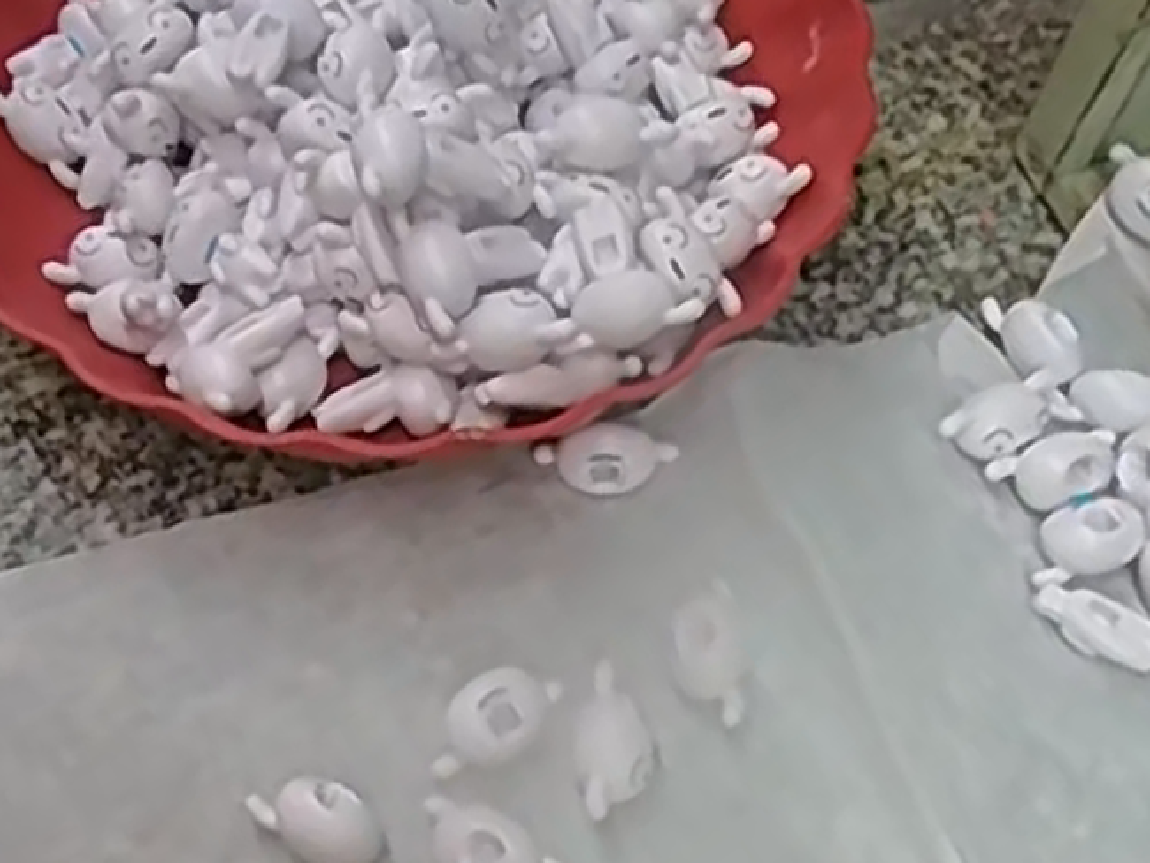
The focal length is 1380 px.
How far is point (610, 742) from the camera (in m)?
0.30
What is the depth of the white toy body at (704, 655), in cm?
31.5
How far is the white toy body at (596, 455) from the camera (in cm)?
34.3
